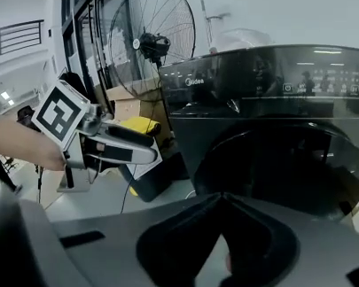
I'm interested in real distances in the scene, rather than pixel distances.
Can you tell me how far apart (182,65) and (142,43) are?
74.4 cm

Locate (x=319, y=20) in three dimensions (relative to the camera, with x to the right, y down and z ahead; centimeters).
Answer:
(81.1, -78.3, 31.8)

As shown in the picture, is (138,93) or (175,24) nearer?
(175,24)

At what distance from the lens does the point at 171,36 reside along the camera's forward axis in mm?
955

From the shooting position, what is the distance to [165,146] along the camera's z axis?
5.576ft

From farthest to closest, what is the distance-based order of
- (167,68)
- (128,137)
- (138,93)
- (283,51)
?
(138,93) → (167,68) → (128,137) → (283,51)

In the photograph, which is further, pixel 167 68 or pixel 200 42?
pixel 200 42

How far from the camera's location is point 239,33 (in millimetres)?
291

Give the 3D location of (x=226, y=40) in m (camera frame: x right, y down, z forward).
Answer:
(0.122, -0.307, 0.315)

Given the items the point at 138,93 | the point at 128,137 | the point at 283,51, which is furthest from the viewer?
the point at 138,93

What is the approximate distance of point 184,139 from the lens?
0.392m

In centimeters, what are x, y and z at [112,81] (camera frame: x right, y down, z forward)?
(-118.1, -99.6, 213.6)

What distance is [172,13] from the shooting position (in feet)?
2.745

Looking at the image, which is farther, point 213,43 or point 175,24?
point 175,24

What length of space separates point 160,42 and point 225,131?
0.858 meters

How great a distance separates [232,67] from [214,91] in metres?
0.062

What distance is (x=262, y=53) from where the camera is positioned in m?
0.168

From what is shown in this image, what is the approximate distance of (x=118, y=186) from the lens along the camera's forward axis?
1348mm

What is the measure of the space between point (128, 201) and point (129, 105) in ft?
2.982

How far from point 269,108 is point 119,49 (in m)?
2.261

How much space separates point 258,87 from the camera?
201 millimetres

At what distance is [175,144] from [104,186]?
2.981 ft

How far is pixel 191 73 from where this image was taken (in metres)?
0.269
